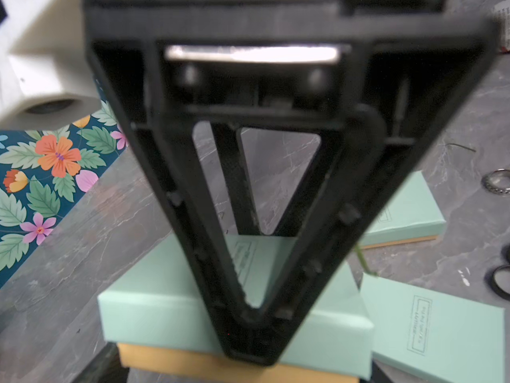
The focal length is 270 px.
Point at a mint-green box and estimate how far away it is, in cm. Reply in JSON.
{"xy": [439, 335], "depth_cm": 16.7}
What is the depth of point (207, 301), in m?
0.069
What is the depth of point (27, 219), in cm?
48.9
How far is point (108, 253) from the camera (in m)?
0.392
